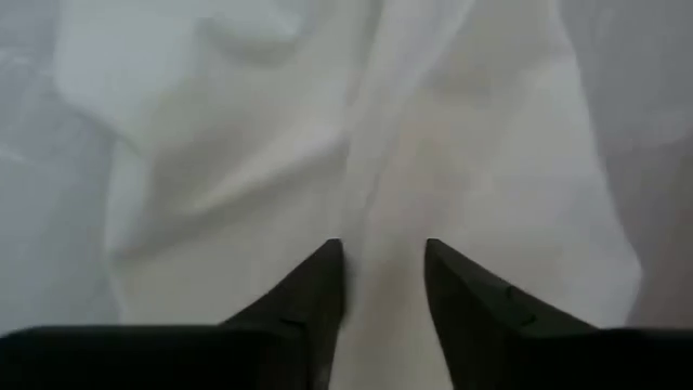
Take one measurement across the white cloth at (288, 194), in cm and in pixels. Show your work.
Real span ~ 17.3 cm
Edge pixels: (110, 194), (607, 194)
Span in pixels = 607 - 110 = 497 px
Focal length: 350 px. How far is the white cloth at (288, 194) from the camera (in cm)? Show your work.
Depth = focal length * real span / span in pixels = 350 * 17.3 / 497 = 12.2 cm
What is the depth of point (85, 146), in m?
0.11
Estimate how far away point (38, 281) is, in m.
0.10
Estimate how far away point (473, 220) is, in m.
0.12
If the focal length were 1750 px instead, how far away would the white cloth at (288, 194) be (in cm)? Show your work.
Depth = focal length * real span / span in pixels = 1750 * 17.3 / 497 = 60.9 cm
